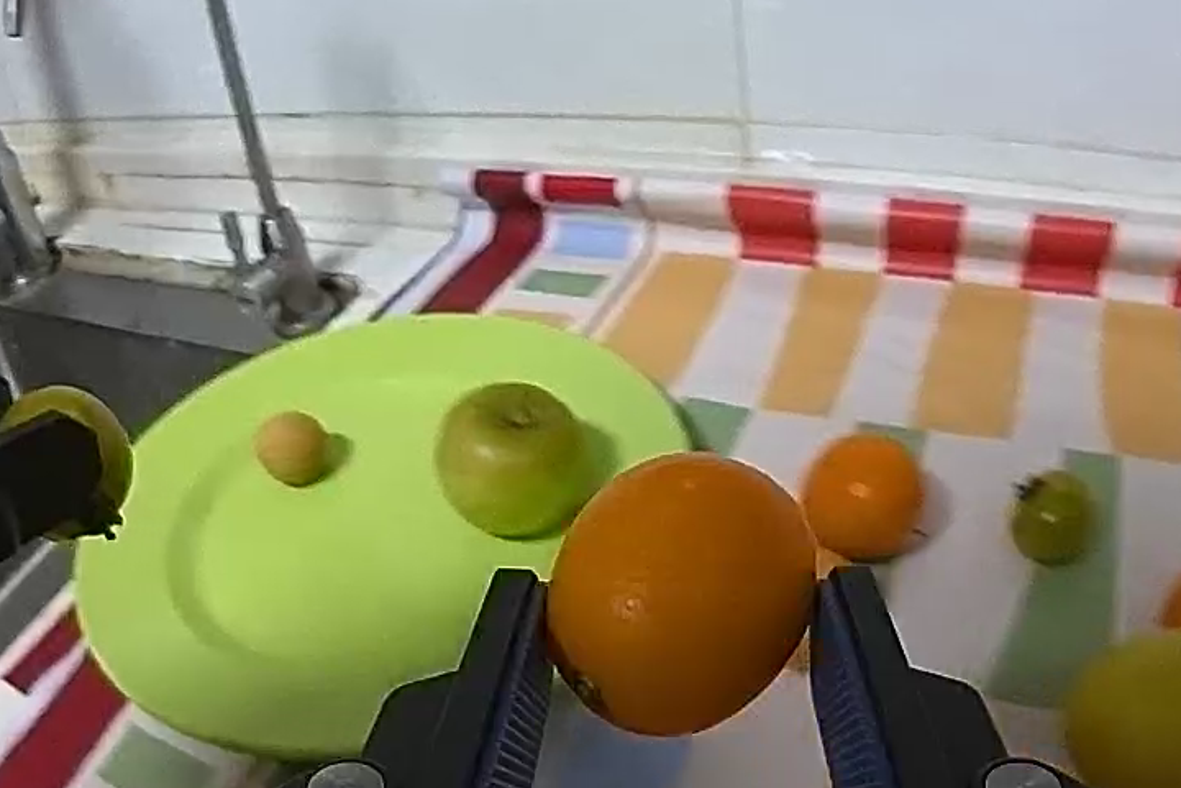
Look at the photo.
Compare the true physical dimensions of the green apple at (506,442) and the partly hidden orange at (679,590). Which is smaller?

the partly hidden orange

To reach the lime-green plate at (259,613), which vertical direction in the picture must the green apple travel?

down

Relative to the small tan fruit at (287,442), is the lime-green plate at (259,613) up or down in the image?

down

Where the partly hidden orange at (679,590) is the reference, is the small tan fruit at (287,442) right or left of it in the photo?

left

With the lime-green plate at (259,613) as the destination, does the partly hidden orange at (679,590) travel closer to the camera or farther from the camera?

farther

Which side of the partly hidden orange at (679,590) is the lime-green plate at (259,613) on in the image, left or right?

left

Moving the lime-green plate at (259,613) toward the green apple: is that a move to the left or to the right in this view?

right

